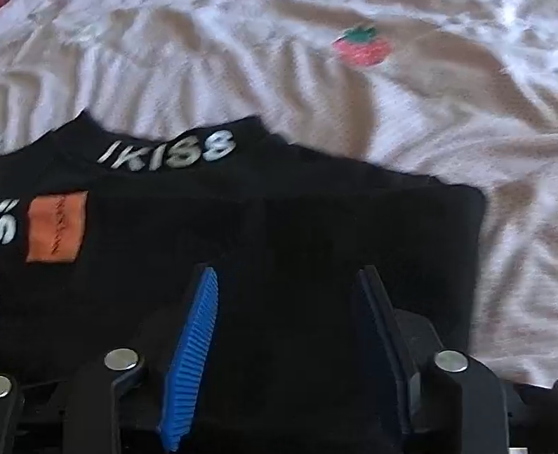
- Please tell me the depth of the spot at pixel <267, 114> as seen from the camera. (in cm)
- 31.3 cm.
- When you look at this photo, can you tell me which of the two, the spot at pixel <330, 180> or the spot at pixel <184, 76>, is positioned farther away from the camera that took it?
- The spot at pixel <184, 76>.
- What is the distance between the camera and the spot at pixel <241, 449>? (in cm)
- 15.8 cm.
- If I'm looking through this camera, how far away is the spot at pixel <78, 89>? (in cm)
- 35.1 cm.
